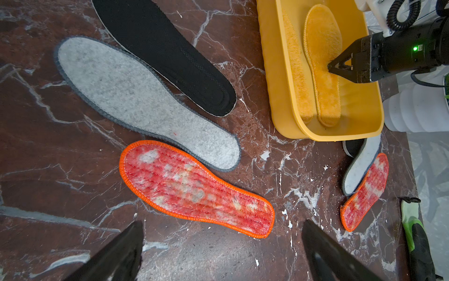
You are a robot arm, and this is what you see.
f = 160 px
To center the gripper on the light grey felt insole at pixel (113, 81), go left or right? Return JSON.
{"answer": "left"}
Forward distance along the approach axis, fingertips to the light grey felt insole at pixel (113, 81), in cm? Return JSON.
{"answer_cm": 14}
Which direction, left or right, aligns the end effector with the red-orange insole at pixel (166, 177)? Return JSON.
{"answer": "left"}
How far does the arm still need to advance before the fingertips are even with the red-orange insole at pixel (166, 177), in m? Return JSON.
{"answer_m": 0.10}
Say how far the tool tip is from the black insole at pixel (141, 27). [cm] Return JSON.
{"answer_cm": 25}
